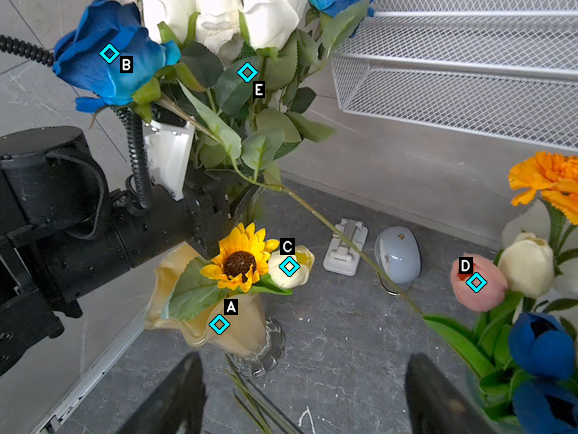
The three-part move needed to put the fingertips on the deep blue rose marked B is 11.1 cm to the left, 7.5 cm up and 11.9 cm forward.
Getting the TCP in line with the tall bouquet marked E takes 4.5 cm to the left and 6.0 cm up.
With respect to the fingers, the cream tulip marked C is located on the left.
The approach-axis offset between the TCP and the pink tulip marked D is 10.1 cm.
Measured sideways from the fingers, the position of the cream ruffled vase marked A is 10.0 cm to the left.
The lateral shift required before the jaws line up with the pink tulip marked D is 11.4 cm to the right.
